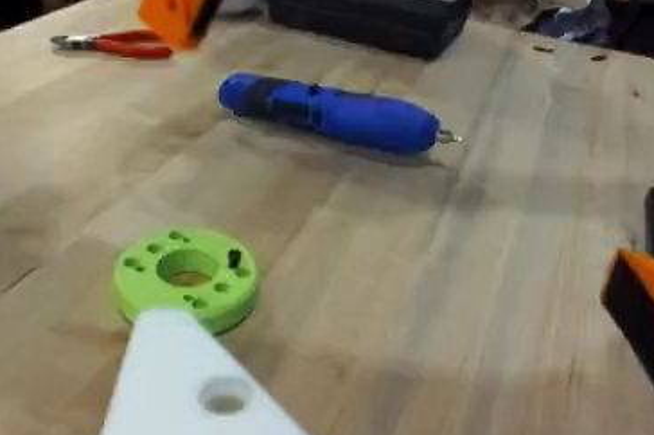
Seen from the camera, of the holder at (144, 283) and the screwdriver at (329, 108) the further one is the screwdriver.
